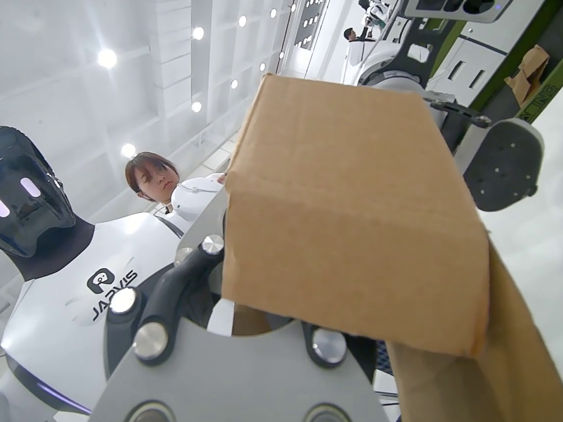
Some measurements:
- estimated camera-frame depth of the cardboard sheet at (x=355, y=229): 6.5 centimeters.
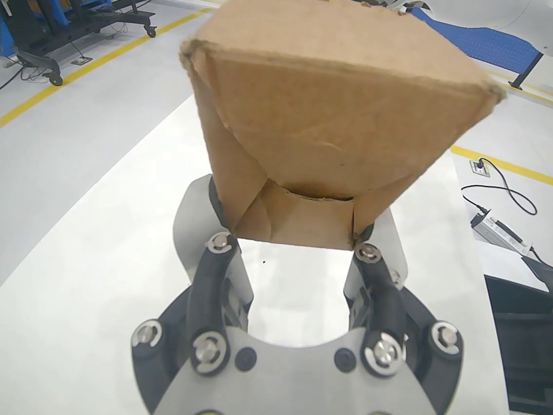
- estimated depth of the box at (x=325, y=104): 6.1 centimeters.
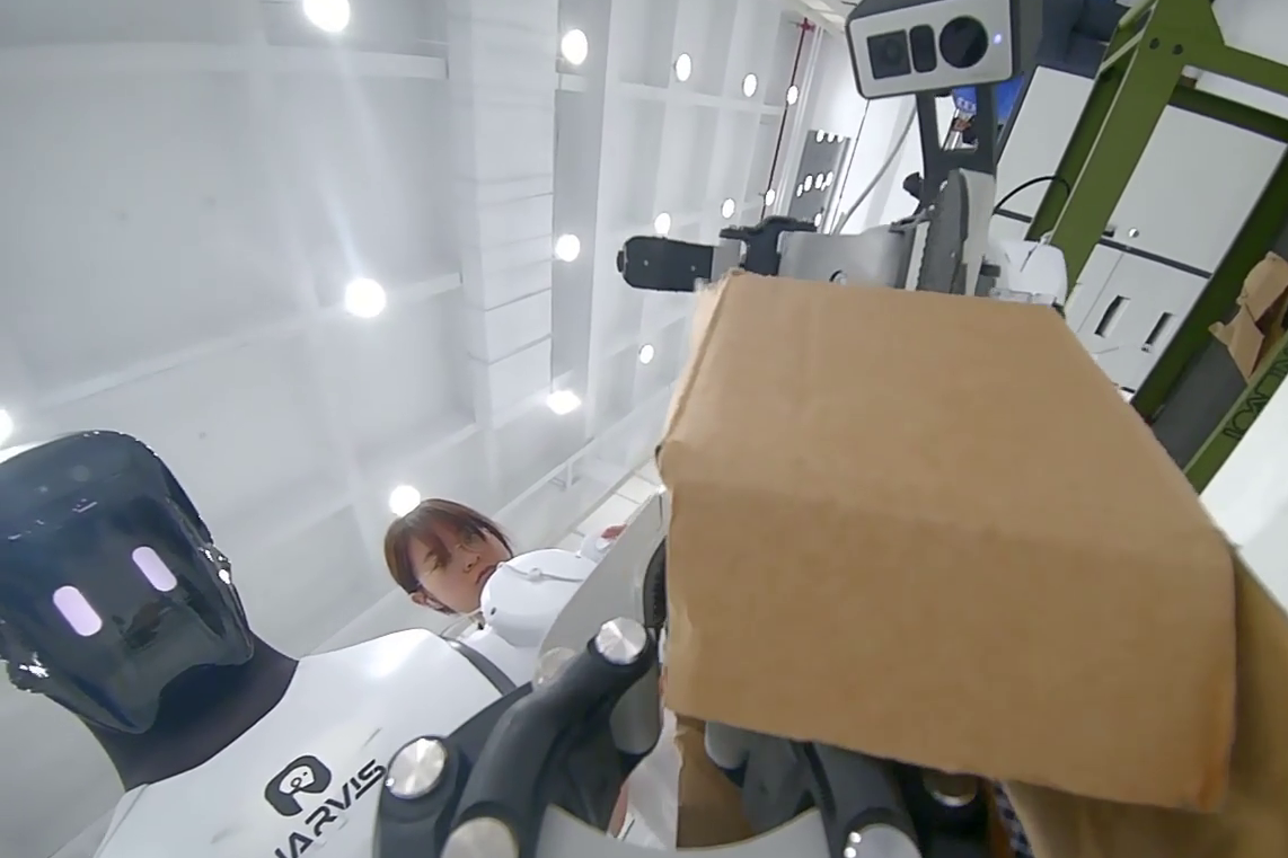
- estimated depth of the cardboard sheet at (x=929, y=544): 6.9 centimeters.
